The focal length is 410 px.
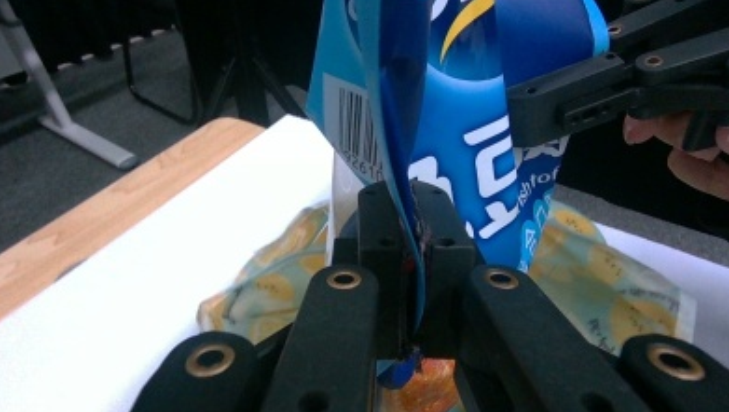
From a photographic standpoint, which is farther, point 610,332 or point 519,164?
point 610,332

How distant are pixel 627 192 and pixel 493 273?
1271 millimetres

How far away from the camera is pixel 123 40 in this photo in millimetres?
1859

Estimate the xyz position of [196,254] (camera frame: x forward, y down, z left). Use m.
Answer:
(0.316, 0.038, 0.132)

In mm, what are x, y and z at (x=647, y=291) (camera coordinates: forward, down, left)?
(220, 47, -154)

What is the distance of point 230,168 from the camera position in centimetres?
39.5

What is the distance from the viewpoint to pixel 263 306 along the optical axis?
0.244 metres

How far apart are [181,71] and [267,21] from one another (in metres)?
0.774

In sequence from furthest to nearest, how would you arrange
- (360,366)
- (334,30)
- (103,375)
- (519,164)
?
(103,375), (519,164), (334,30), (360,366)

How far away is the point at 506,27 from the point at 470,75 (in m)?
0.033

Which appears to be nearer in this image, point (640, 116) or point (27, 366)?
point (640, 116)

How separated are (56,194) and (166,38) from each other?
1270mm

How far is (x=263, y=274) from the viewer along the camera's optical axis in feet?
0.812

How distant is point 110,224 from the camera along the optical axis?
0.363 metres

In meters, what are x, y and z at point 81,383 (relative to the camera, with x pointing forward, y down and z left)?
(0.240, 0.106, 0.170)

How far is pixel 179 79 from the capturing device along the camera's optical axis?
184.2 cm

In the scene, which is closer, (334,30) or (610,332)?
(334,30)

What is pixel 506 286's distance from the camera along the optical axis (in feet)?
0.237

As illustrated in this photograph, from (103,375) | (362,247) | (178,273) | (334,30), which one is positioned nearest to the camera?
(362,247)

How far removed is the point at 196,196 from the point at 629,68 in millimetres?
335

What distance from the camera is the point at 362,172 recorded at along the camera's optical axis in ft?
0.425

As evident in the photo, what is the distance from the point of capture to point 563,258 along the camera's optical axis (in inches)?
9.74

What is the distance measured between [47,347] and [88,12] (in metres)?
2.154
